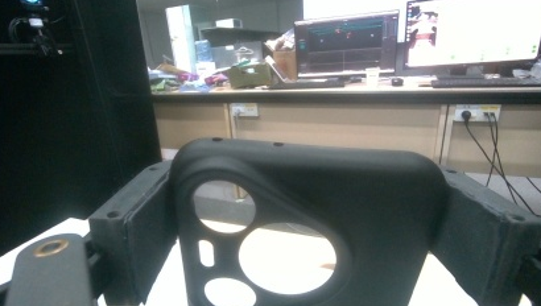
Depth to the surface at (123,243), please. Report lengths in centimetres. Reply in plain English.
The surface at (123,243) is at a depth of 7 cm.
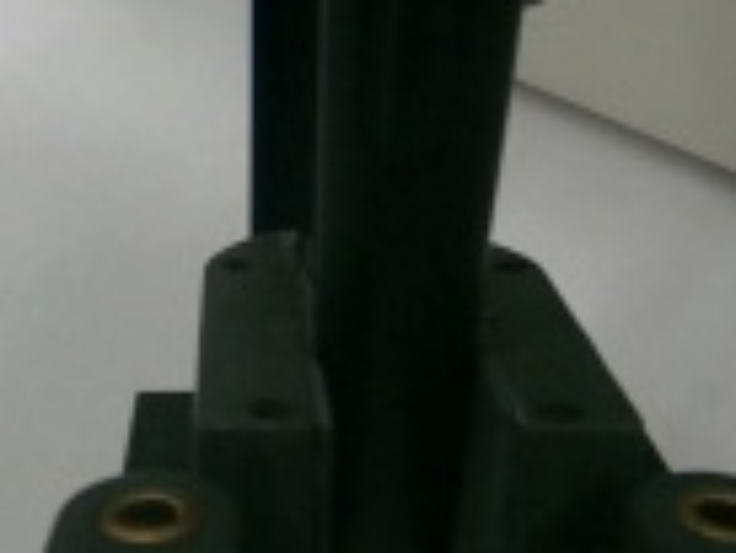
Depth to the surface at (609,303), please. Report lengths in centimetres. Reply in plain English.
The surface at (609,303) is at a depth of 26 cm.
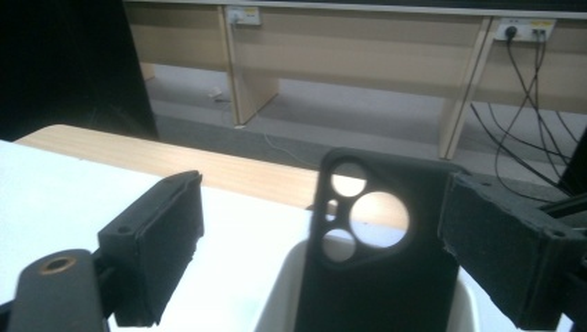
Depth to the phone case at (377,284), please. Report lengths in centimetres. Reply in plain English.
The phone case at (377,284) is at a depth of 16 cm.
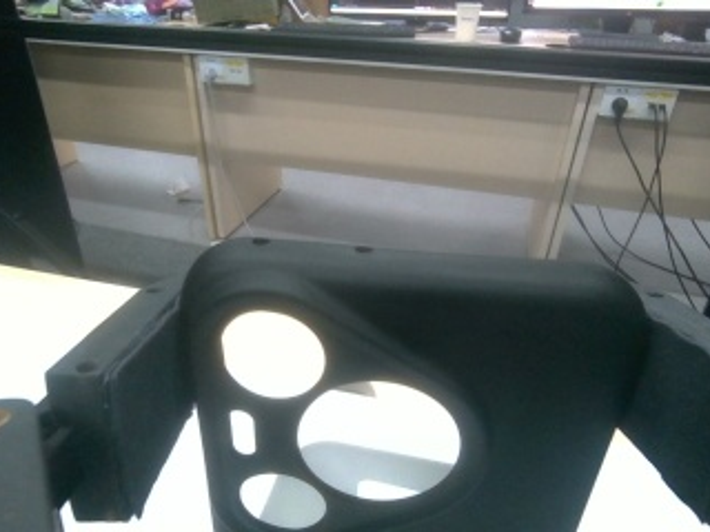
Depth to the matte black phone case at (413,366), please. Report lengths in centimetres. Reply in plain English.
The matte black phone case at (413,366) is at a depth of 8 cm.
